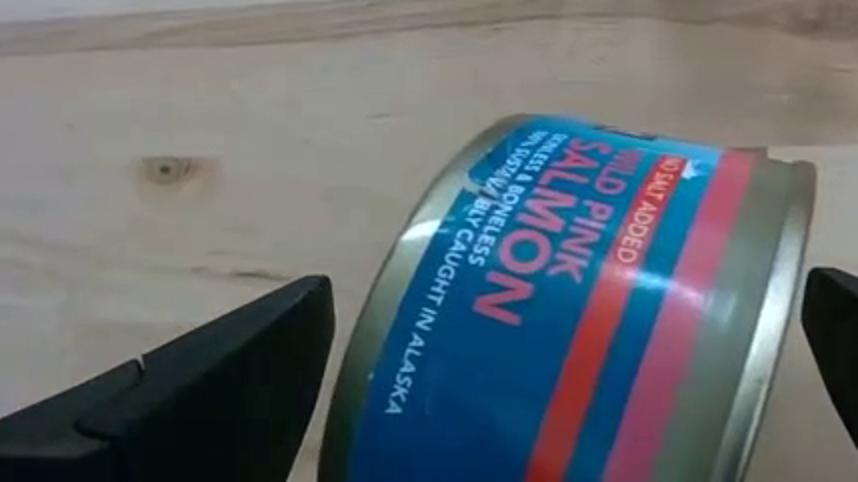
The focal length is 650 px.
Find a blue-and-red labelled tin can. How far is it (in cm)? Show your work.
Position in the image: (559, 363)
Endpoints: (358, 322), (766, 391)
Span in the image = √((766 − 358)² + (391 − 322)²) = 414 px
Actual span ≈ 4.5 cm
Distance from the camera = focal length × actual span / span in the image = 650 × 4.5 / 414 = 7.1 cm
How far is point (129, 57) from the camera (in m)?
0.187
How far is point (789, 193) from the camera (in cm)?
7.6
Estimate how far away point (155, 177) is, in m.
0.177
